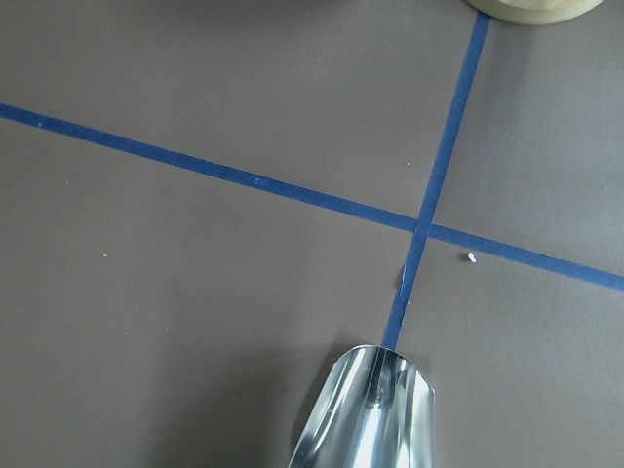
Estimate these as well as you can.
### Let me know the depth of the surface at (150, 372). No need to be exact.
0.33 metres.

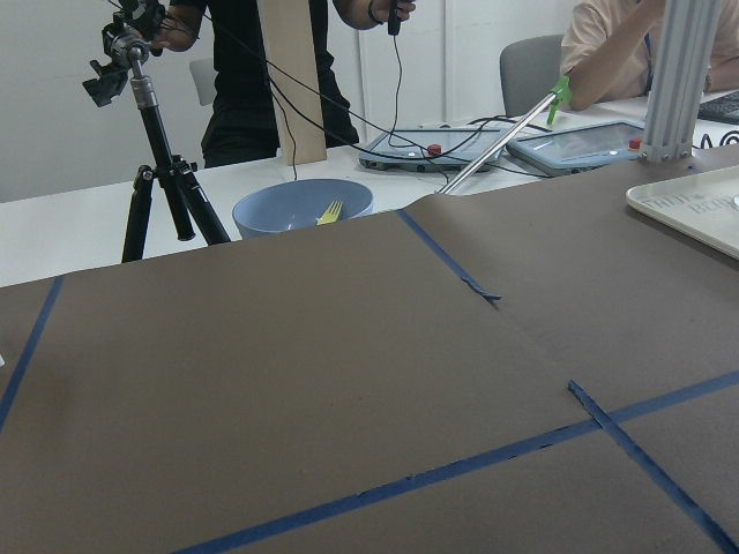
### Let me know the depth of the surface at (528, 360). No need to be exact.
0.41 metres.

